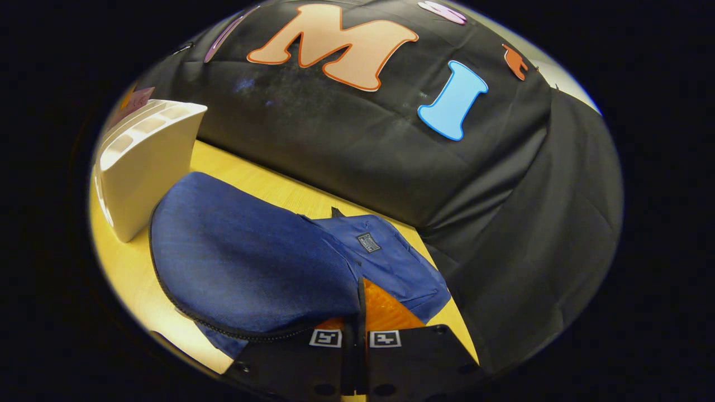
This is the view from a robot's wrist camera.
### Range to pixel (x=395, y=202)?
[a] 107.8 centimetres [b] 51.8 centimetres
[b] 51.8 centimetres

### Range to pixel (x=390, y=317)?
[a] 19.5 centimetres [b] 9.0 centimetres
[b] 9.0 centimetres

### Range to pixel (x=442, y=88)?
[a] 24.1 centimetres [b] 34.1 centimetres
[b] 34.1 centimetres

